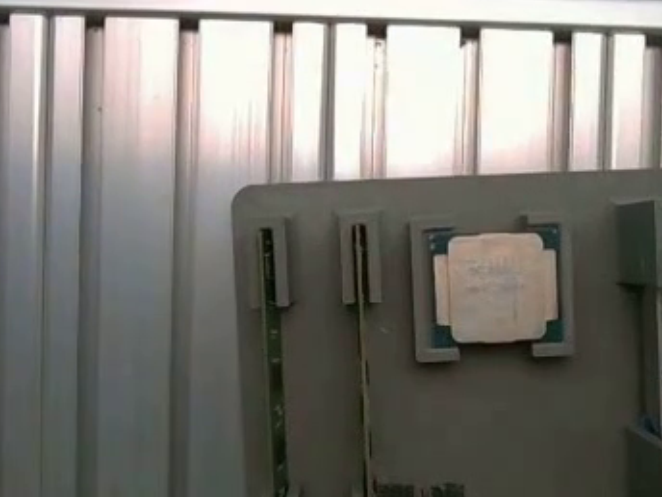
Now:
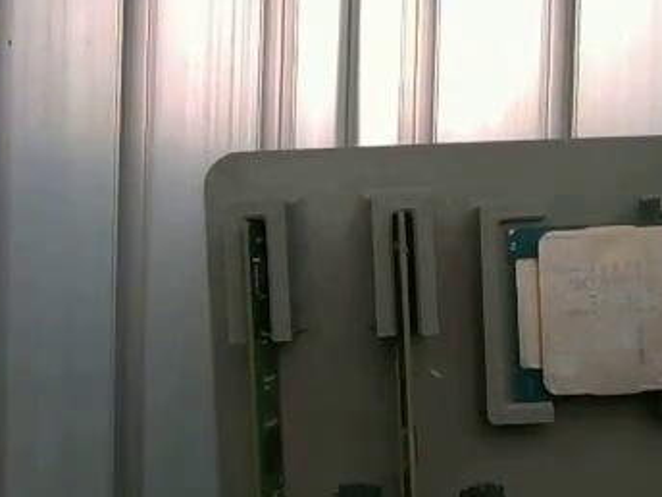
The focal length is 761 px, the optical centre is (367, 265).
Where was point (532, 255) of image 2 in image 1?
[444, 252]
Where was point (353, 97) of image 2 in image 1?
[329, 146]
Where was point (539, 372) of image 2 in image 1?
[449, 328]
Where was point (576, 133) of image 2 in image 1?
[478, 171]
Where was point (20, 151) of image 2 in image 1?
[108, 182]
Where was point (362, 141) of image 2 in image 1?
[336, 176]
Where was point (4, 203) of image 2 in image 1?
[97, 217]
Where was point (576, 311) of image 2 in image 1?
[471, 287]
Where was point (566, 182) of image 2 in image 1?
[469, 203]
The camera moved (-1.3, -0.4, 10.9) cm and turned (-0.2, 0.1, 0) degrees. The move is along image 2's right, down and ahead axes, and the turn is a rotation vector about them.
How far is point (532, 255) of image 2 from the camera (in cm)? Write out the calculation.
In image 1: (444, 252)
Lens distortion: small
With the camera's turn undone = (444, 252) rotated by (0.2, -0.1, 0) degrees = (443, 249)
Disparity in x = 443 - 532 = -89 px
Pixels from centre = 443 - 367 = 76 px
Depth = (focal length × move right - pixels from centre × move ahead) / disparity = (761 × (-1.3) - 76 × 10.9) / (-89) = (-989.3 - 828.4) / (-89) = -1817.7 / (-89) = 20.4 cm
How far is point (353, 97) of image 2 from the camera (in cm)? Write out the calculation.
In image 1: (329, 146)
Lens distortion: small
With the camera's turn undone = (329, 146) rotated by (0.2, -0.1, 0) degrees = (328, 143)
Disparity in y = 143 - 97 = 46 px
Pixels from centre = 143 - 265 = -122 px
Depth = (focal length × move down - pixels from centre × move ahead) / disparity = (761 × (-0.4) - (-122) × 10.9) / 46 = (-304.4 - (-1329.8)) / 46 = 1025.4 / 46 = 22.3 cm
